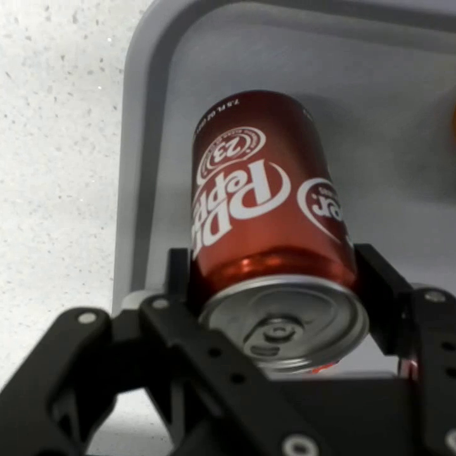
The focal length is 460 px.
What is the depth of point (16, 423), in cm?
8.2
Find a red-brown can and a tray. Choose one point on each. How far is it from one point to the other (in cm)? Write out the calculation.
Red-brown can: at (272, 285), depth ~ 13.1 cm
Tray: at (375, 59), depth ~ 22.2 cm
Offset in the image plane ~ 11.7 cm
Depth offset = 22.2 - 13.1 = 9.1 cm
Straight-line distance = sqrt(offset in the image plane**2 + depth offset**2) = sqrt(11.7**2 + 9.1**2) = 14.8 cm
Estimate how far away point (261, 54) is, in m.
0.222
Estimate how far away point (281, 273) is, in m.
0.131
